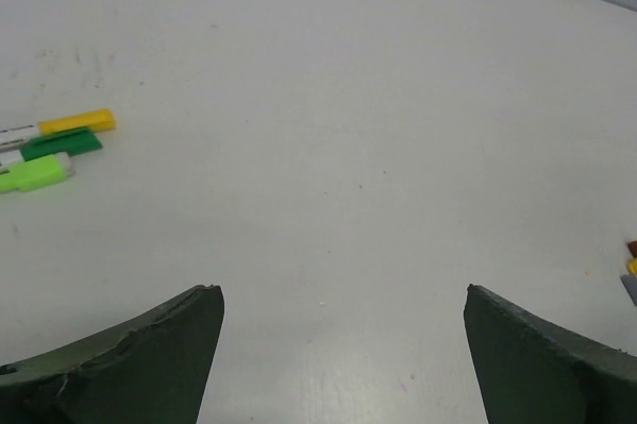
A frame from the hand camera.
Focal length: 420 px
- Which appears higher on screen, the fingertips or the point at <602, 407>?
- The fingertips.
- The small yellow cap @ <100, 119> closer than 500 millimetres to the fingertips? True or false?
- True.
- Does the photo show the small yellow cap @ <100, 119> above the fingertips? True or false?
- True.
